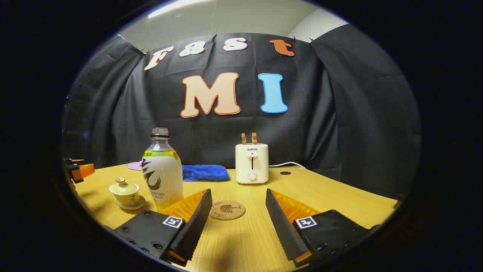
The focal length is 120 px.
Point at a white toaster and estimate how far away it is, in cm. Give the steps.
Position in the image: (250, 153)
Edge pixels: (235, 163), (268, 163)
Size in pixels = 268 − 235 = 33 px
Real size ≈ 13.2 cm
Distance = focal length × real size ÷ size in pixels = 120 × 13.2 ÷ 33 = 48.0 cm
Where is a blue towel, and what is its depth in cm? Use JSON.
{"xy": [205, 172], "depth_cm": 52.5}
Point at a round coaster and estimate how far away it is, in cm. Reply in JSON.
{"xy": [227, 209], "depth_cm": 25.9}
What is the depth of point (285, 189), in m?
0.378
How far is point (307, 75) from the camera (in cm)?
72.5
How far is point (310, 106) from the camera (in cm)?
75.0
